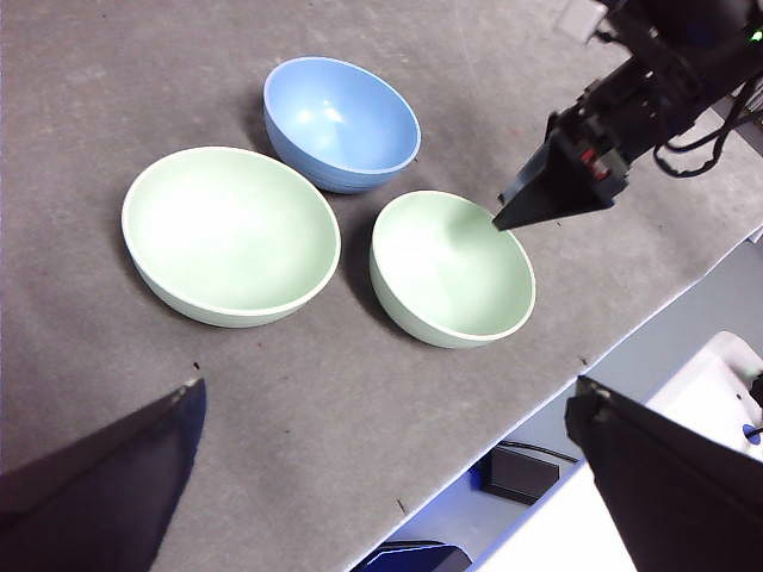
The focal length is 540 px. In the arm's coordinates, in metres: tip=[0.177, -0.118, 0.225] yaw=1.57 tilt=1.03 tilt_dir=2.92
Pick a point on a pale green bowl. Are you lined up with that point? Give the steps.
Pale green bowl: at (451, 277)
Going straight down, the gripper lands at: (257, 559)
Offset right in the picture ≈ 0.136 m
Offset up in the picture ≈ 0.232 m
Picture right, in the arm's axes = (cos(yaw), sin(yaw)) = (cos(1.57), sin(1.57)) = (0.001, 1.000)
Picture up, in the arm's axes = (-sin(yaw), cos(yaw)) = (-1.000, 0.001)
Move = offset right × picture right + offset up × picture up = 0.136 × (0.001, 1.000) + 0.232 × (-1.000, 0.001) = (-0.232, 0.136) m
Target = tip + move = (0.177, -0.118) + (-0.232, 0.136) = (-0.055, 0.018) m
Length of the move = √((-0.232)² + 0.136²) = 0.269 m
Lined up (within 0.02 m)? 0.269 ≥ 0.02, so no
